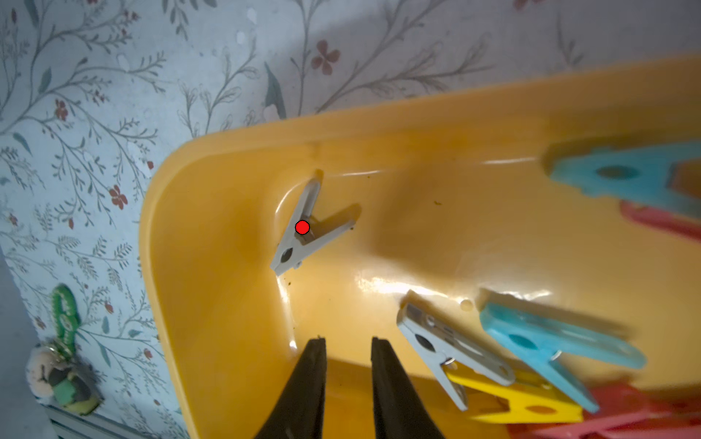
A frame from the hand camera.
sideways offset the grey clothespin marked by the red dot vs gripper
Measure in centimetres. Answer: 2.6 centimeters left.
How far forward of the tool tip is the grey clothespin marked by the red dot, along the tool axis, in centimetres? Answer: About 5.5 centimeters.
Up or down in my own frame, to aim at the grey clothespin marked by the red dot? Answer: Up.
